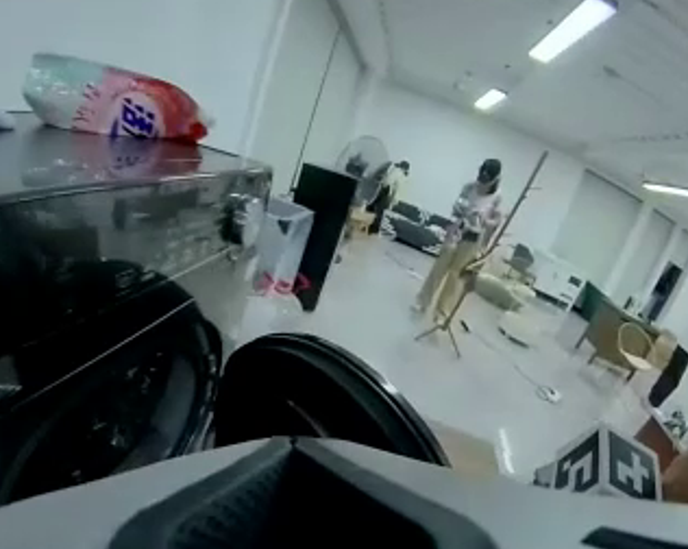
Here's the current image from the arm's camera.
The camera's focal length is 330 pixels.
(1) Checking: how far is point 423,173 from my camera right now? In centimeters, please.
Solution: About 523.5 cm
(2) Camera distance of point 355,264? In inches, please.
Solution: About 142.6 in
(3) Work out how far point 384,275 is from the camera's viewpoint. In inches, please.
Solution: About 142.0 in
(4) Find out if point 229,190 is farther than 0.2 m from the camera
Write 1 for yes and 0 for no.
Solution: 1
